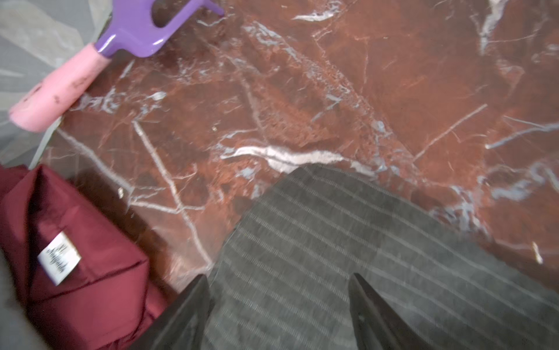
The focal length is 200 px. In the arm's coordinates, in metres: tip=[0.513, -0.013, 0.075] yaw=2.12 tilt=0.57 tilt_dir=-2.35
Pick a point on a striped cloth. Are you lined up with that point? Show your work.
Striped cloth: pixel (327, 227)
Spot straight below the gripper: (285, 258)
Offset right in the image: about 0.029 m
Offset up in the image: about 0.020 m
Image right, in the arm's axes = (cos(yaw), sin(yaw)) = (cos(2.12), sin(2.12)) = (-0.522, 0.853)
Image up, in the arm's axes = (-sin(yaw), cos(yaw)) = (-0.853, -0.522)
Move = offset right * image right + offset up * image up = 0.029 * (-0.522, 0.853) + 0.020 * (-0.853, -0.522) = (-0.032, 0.014) m
Goal = tip + move = (0.513, -0.013) + (-0.032, 0.014) = (0.481, 0.001) m
Length of the move = sqrt((-0.032)^2 + 0.014^2) = 0.035 m
Lined up (within 0.02 m)? 0.035 >= 0.02, so no
